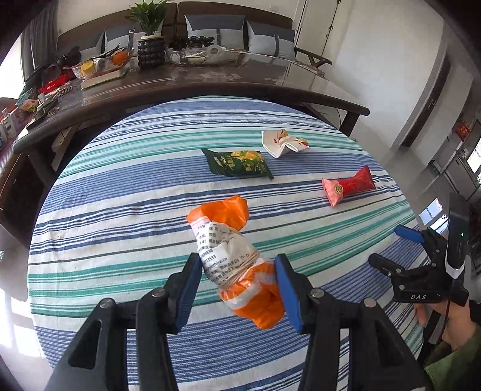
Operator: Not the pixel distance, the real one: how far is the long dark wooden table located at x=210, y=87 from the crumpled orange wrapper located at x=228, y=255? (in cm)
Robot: 40.7 centimeters
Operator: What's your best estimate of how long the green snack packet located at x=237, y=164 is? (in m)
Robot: 0.076 meters
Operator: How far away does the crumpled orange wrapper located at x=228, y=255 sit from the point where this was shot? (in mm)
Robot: 109 millimeters
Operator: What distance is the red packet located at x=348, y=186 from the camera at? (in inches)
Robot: 8.6 inches
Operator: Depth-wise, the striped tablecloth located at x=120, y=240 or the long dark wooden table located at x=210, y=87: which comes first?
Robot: the striped tablecloth
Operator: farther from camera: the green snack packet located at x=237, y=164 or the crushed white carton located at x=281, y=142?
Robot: the crushed white carton
